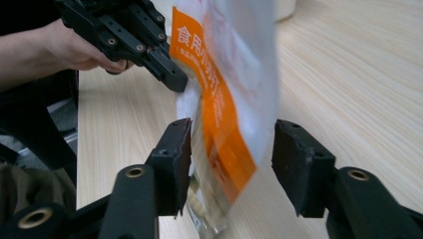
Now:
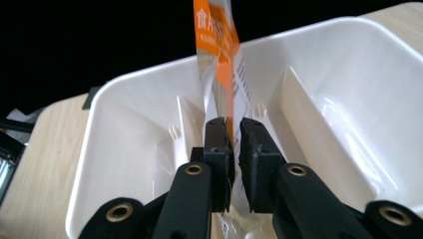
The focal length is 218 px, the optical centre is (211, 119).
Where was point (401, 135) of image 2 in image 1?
out of view
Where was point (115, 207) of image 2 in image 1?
on the gripper
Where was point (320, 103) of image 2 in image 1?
out of view
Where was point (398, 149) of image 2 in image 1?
out of view
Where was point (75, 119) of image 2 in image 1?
hidden
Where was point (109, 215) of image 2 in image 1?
on the gripper
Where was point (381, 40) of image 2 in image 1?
out of view
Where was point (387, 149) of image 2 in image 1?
out of view
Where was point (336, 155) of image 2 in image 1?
out of view
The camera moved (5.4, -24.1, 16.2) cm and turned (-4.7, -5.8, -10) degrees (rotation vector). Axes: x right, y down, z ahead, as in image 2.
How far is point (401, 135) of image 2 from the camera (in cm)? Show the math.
In image 1: out of view, so can't triangulate
Estimated depth ≈ 16.5 cm
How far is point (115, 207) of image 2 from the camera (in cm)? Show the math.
In image 1: it moves with the camera, so can't triangulate
Estimated depth ≈ 5.7 cm
